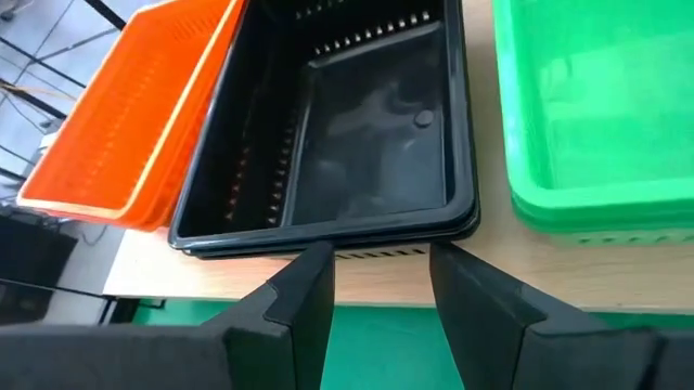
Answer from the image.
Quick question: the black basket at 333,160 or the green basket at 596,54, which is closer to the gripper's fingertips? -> black basket
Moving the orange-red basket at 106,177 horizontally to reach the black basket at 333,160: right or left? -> right
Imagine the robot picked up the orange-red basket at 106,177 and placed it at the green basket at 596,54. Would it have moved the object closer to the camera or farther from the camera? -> closer
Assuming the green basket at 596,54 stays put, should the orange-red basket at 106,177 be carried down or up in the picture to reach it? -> up
